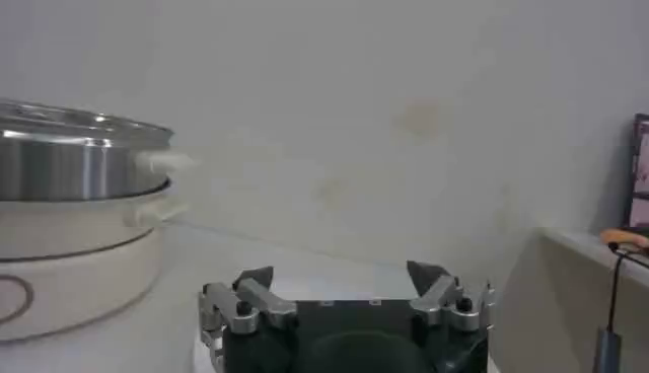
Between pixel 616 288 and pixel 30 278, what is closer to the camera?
pixel 30 278

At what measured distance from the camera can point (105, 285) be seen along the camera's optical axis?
37.7 centimetres

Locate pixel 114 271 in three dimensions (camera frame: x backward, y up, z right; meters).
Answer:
(-0.383, -0.093, -0.249)

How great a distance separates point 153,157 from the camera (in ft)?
1.262

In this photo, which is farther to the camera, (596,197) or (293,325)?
(596,197)

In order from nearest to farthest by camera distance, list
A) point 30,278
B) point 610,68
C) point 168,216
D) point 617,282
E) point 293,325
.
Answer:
point 293,325 → point 30,278 → point 168,216 → point 617,282 → point 610,68

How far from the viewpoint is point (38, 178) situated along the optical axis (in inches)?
12.01

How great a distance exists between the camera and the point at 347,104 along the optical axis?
0.669 metres

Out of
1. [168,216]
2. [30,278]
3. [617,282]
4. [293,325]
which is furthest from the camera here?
[617,282]

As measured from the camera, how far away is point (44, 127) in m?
0.301

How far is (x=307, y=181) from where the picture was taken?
2.314ft

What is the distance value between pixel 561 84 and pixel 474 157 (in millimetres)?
211

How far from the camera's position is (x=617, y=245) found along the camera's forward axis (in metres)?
0.542

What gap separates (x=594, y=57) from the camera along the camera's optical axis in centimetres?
61.9

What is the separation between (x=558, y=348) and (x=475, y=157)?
1.575 ft

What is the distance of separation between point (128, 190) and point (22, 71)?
0.600 metres

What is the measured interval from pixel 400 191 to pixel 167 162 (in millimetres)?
458

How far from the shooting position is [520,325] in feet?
2.405

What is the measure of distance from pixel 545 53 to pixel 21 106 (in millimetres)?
890

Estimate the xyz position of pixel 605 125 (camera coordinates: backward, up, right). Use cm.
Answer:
(-64.0, 13.0, 54.7)

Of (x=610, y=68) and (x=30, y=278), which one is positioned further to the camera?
(x=610, y=68)

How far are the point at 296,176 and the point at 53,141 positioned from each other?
1.455ft

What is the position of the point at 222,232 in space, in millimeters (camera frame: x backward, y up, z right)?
(-740, -92, -234)
